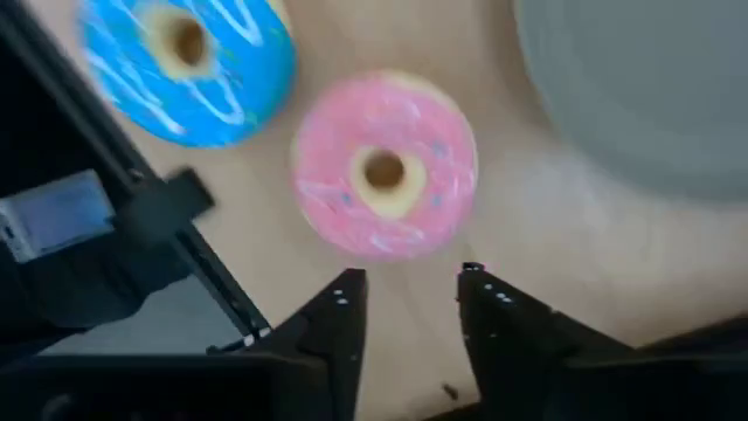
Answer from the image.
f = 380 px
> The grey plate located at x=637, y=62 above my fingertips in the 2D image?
Yes.
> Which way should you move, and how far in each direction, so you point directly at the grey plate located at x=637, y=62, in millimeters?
100 millimetres right, then 59 millimetres up.
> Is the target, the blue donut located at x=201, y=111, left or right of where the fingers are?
Left.
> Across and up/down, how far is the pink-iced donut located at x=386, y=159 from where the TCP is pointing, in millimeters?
6 millimetres left, then 17 millimetres up.
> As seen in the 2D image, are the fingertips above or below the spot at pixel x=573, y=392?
Above.
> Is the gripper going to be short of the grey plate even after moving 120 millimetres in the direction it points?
No.
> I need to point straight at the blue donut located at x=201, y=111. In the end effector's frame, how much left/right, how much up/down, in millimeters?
81 millimetres left, then 40 millimetres up.
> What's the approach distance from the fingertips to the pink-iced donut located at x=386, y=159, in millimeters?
75 millimetres.
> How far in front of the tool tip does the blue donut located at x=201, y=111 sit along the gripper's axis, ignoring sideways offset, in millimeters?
60 millimetres.
